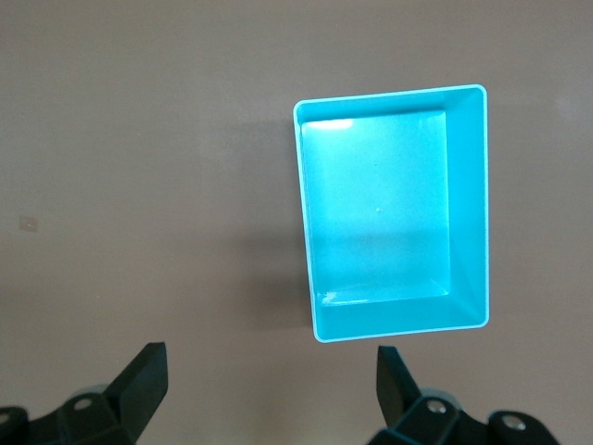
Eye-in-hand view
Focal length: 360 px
the box near x=394, y=211 horizontal side vs hand: right
TCP to the box near x=394, y=211 along tool axis: 40.3 cm
